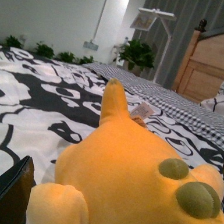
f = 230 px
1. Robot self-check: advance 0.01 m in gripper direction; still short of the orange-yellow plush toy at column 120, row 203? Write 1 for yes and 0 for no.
1
